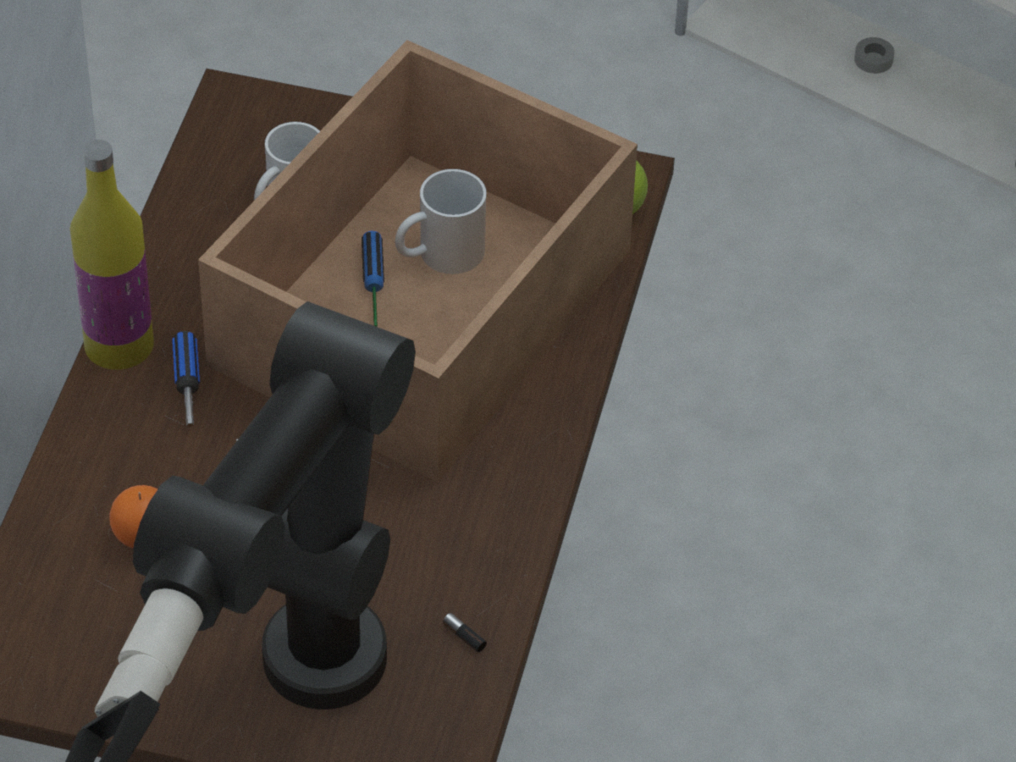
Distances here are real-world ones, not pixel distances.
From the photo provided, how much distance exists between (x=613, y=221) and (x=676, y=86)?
4.034ft

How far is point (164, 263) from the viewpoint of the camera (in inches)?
139.24

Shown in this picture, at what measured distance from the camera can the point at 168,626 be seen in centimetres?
275.2

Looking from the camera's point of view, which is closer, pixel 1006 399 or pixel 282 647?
pixel 282 647

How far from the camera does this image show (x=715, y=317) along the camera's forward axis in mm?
4374

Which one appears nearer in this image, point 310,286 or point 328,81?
point 310,286

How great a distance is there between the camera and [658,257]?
14.581 feet

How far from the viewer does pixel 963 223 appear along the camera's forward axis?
450.1 centimetres

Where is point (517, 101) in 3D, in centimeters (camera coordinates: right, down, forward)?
(1.1, -30.9, 347.9)

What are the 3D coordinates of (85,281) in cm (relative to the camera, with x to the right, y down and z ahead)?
(-44.6, -10.5, 333.6)

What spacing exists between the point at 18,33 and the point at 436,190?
0.499m

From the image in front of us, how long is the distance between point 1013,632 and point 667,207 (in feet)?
2.794

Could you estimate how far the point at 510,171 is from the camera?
3.567 meters

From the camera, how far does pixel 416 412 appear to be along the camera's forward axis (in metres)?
3.275

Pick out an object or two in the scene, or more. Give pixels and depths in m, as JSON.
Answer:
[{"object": "battery", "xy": [464, 632], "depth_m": 3.198}, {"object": "mug", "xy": [449, 223], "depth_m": 3.469}]

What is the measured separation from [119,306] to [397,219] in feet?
1.249

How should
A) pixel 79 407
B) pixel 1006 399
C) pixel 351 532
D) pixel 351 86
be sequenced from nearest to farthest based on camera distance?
pixel 351 532
pixel 79 407
pixel 1006 399
pixel 351 86

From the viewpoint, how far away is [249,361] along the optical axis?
3.387 metres
